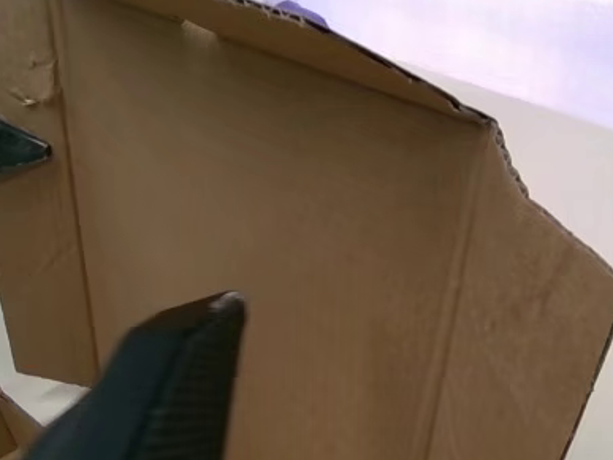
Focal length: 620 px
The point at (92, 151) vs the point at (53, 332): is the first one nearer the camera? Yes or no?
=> Yes.
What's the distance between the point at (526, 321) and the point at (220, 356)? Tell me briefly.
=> It comes to 4.8 cm.
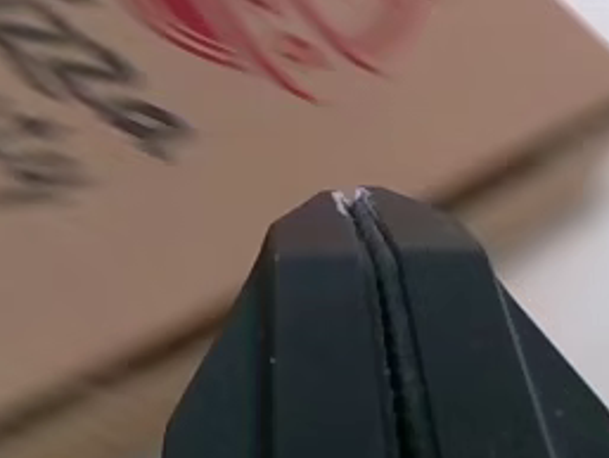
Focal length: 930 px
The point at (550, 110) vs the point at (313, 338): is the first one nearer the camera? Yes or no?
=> No.
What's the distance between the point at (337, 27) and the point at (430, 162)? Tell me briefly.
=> It comes to 3.4 cm.
